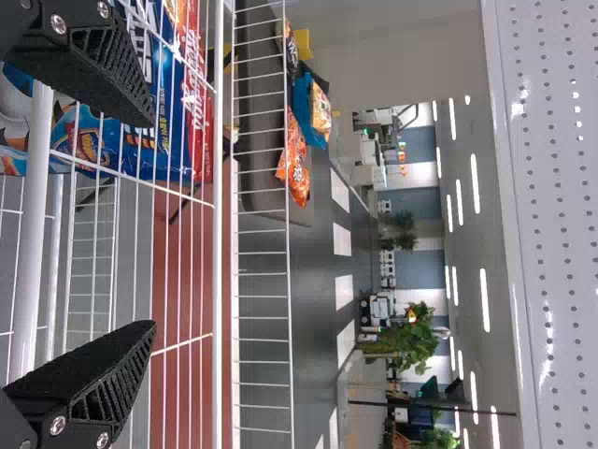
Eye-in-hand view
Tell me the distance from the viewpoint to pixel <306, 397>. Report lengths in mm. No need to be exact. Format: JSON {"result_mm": 4045}
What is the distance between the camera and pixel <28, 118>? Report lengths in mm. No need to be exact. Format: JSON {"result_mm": 405}
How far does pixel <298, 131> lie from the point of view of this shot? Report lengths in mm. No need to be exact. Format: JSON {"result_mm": 1384}
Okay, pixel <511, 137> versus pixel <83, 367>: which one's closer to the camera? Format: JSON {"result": "pixel <83, 367>"}
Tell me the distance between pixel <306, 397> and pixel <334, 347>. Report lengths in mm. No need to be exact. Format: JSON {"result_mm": 1362}
